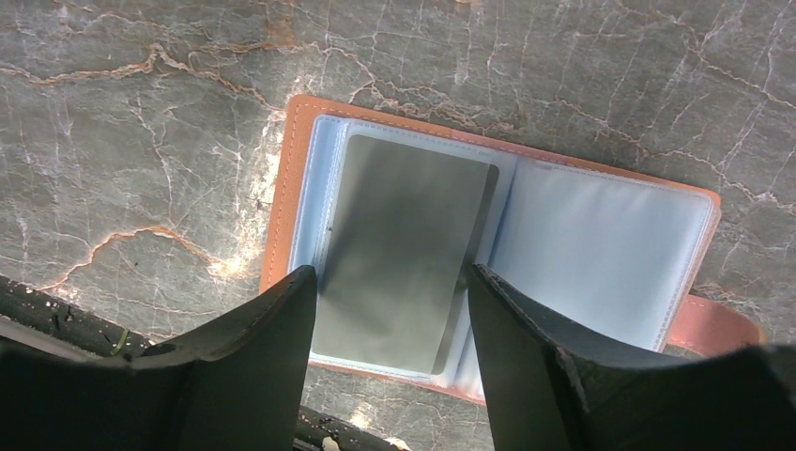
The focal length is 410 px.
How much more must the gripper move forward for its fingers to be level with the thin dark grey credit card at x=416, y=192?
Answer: roughly 0.8 in
